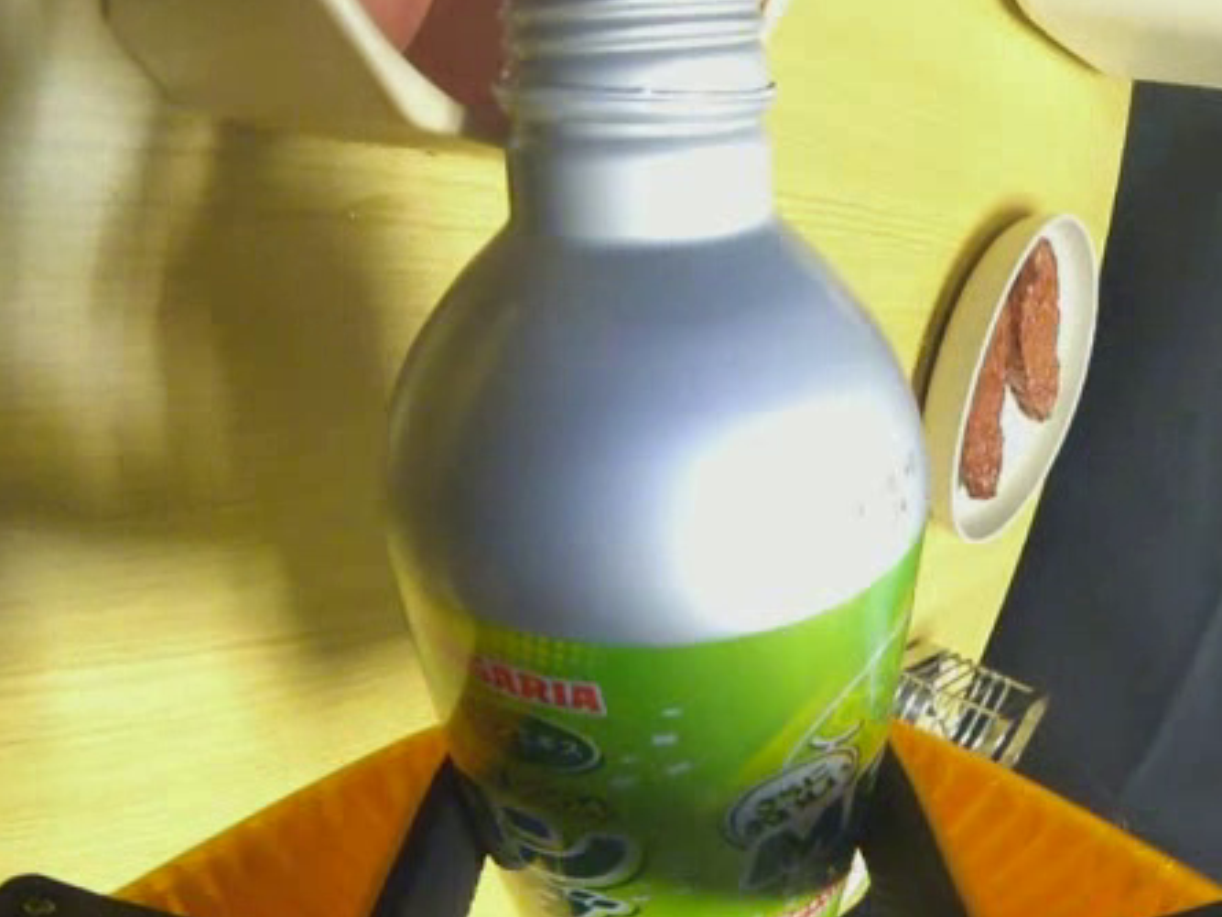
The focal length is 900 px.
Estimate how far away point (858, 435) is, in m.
0.090
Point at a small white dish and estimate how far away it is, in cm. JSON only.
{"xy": [973, 514], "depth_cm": 49.5}
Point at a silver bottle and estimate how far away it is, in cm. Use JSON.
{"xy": [657, 487], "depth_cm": 8.2}
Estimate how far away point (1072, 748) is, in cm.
69.4
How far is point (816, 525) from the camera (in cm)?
8.6
